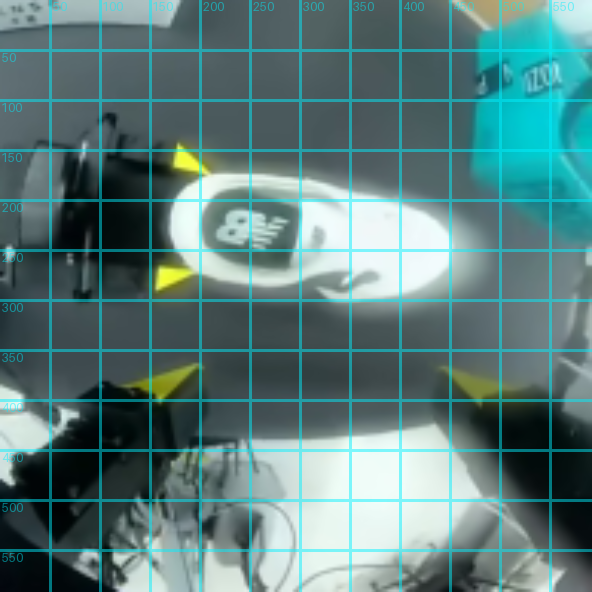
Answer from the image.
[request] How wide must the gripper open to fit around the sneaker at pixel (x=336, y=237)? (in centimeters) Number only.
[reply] 7.8
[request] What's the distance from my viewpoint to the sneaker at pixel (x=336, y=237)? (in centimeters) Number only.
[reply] 24.1
